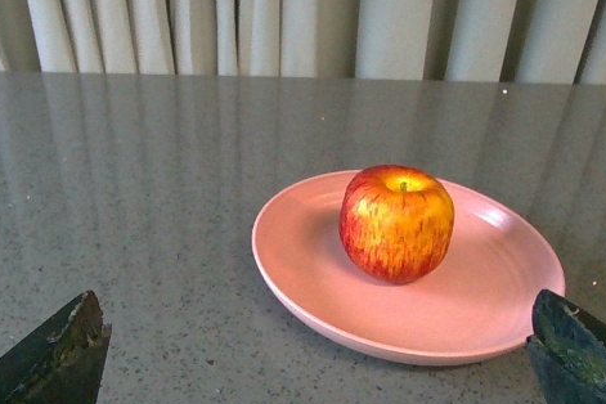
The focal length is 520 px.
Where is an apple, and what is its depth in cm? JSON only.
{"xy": [398, 209], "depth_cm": 30.2}
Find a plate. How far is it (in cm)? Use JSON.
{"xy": [463, 314], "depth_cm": 31.1}
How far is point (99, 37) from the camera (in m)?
0.71
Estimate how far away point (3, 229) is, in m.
0.39
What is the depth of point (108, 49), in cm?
71.4
